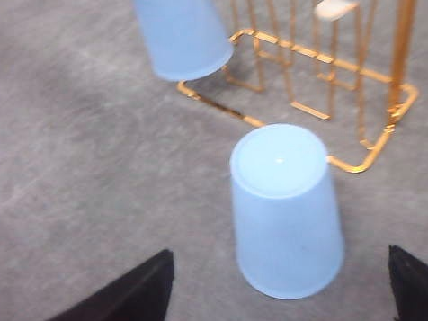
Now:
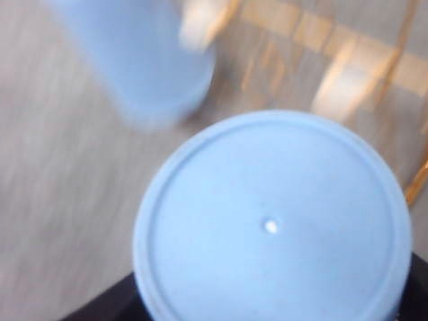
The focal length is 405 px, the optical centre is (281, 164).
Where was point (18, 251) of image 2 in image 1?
[39, 178]
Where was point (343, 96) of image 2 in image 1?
[336, 5]
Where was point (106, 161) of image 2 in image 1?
[128, 119]
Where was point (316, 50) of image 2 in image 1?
[308, 56]
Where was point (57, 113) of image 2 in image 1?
[89, 86]
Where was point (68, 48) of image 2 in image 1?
[105, 45]
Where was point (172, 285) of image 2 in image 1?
moved
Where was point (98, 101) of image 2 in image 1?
[126, 80]
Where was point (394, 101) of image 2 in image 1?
[366, 89]
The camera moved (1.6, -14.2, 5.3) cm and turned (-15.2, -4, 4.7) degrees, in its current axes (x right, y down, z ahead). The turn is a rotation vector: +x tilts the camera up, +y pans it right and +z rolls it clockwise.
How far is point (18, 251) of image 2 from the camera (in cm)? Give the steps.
In image 1: (39, 178)
Lens distortion: small
Without the rotation = (39, 178) rotated by (15.2, 4, -4.7) degrees = (69, 89)
Parallax in y = 89 - 251 = -162 px
Pixels from centre = 89 - 164 = -75 px
Depth = (focal length * move down - pixels from centre * move ahead) / parallax = (405 * (-14.2) - (-75) * 5.3) / (-162) = (-5751 - (-397.5)) / (-162) = -5353.5 / (-162) = 33.0 cm
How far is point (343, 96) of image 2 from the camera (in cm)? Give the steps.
In image 1: (336, 5)
Lens distortion: small
Without the rotation = (336, 5) rotated by (15.2, 4, -4.7) degrees = (356, -147)
Parallax in y = -147 - 96 = -243 px
Pixels from centre = -147 - 164 = -311 px
Depth = (focal length * move down - pixels from centre * move ahead) / parallax = (405 * (-14.2) - (-311) * 5.3) / (-243) = (-5751 - (-1648.3)) / (-243) = -4102.7 / (-243) = 16.9 cm
